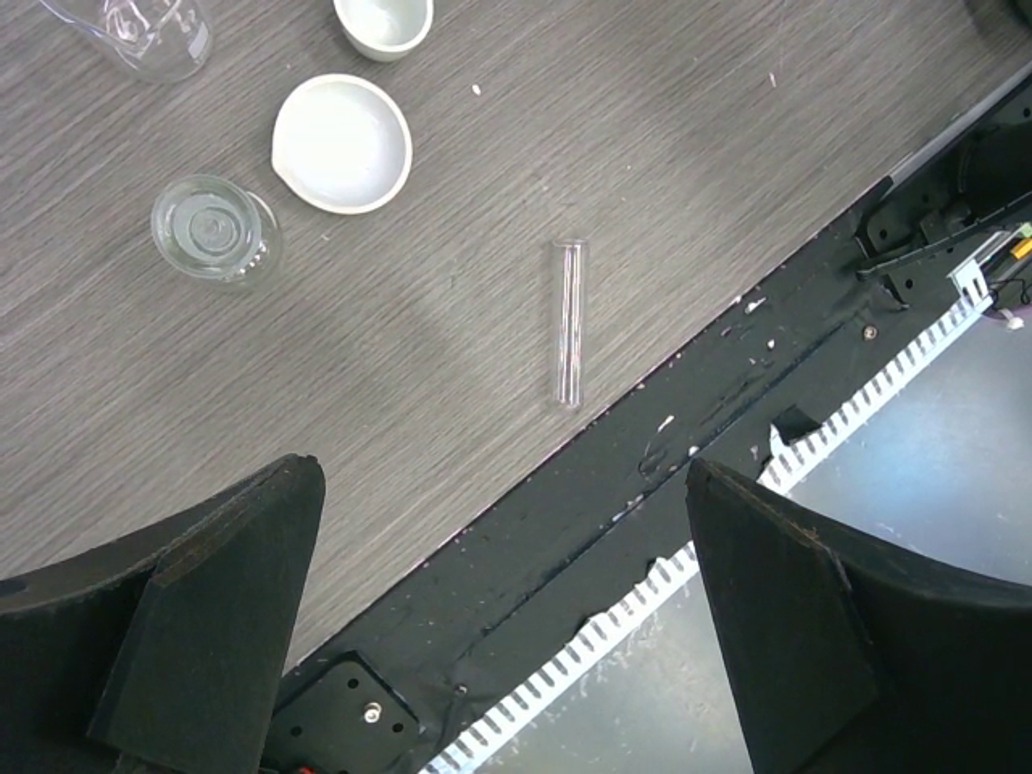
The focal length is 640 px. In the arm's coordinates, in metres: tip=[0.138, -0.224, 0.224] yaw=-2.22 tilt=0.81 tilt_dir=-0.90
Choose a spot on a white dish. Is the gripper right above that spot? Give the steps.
White dish: pixel (342, 141)
Spot straight below the gripper: (410, 386)
Gap right in the image ≈ -0.033 m
Gap up in the image ≈ 0.124 m
Image right, in the arm's axes = (cos(yaw), sin(yaw)) = (cos(-2.22), sin(-2.22)) = (-0.605, -0.797)
Image up, in the arm's axes = (-sin(yaw), cos(yaw)) = (0.797, -0.605)
Move = gap right · image right + gap up · image up = -0.033 · (-0.605, -0.797) + 0.124 · (0.797, -0.605) = (0.119, -0.049) m
New position = tip + move = (0.138, -0.224) + (0.119, -0.049) = (0.257, -0.273) m
Distance to move = √(0.119² + (-0.049)²) = 0.129 m
Lined up (within 0.02 m)? 0.129 ≥ 0.02, so no
